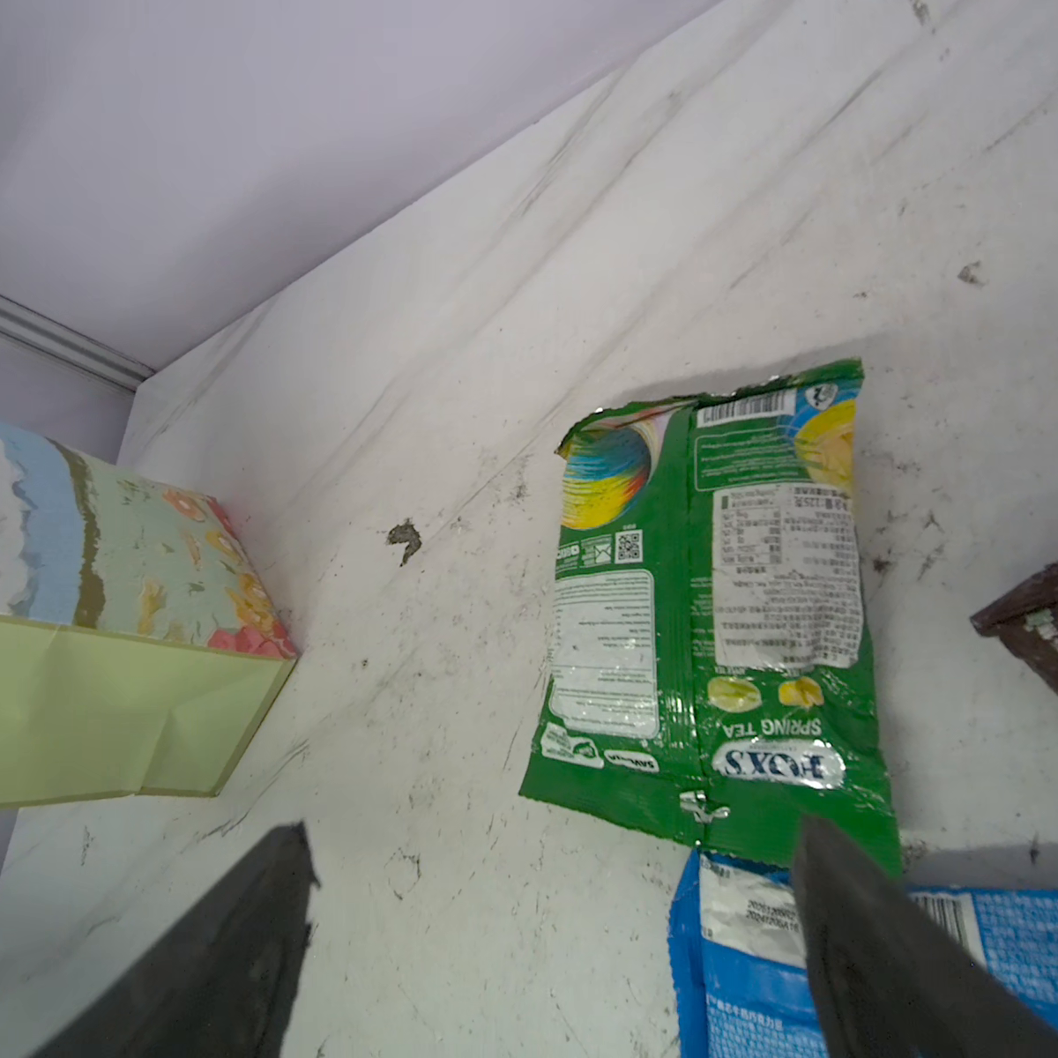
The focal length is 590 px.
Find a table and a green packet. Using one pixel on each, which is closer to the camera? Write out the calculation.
Table: pixel (761, 230), depth ~ 28.4 cm
Green packet: pixel (705, 605), depth ~ 21.2 cm
Comparison: 21.2 < 28.4
Closer to the camera: green packet
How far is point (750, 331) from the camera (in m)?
0.272
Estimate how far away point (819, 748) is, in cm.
18.8
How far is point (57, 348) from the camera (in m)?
0.709
